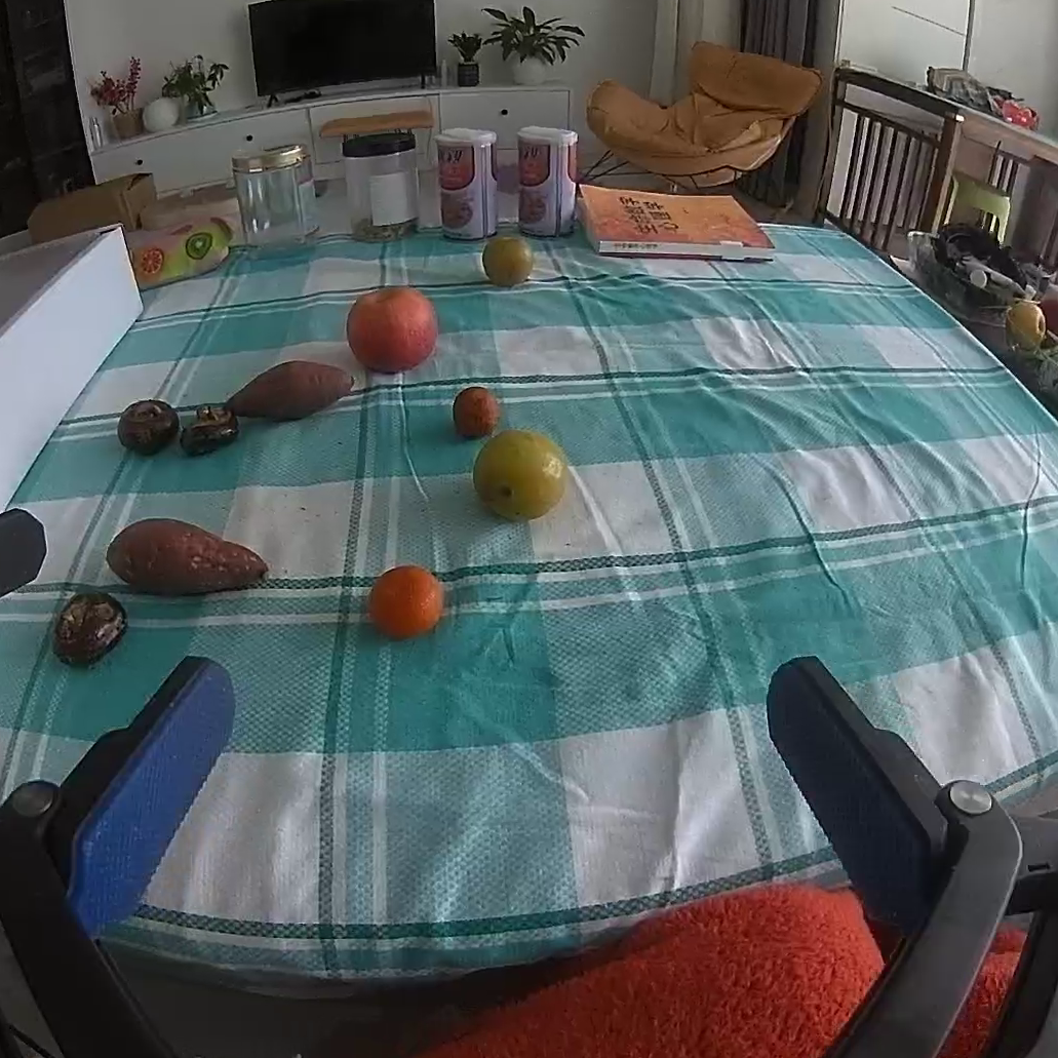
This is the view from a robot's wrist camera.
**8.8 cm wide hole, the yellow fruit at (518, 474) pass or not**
yes

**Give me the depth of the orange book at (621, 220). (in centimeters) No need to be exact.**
65 cm

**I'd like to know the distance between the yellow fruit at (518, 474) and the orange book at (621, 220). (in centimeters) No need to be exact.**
45 cm

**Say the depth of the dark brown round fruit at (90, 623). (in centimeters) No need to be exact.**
27 cm

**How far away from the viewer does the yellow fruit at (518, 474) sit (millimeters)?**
331 mm

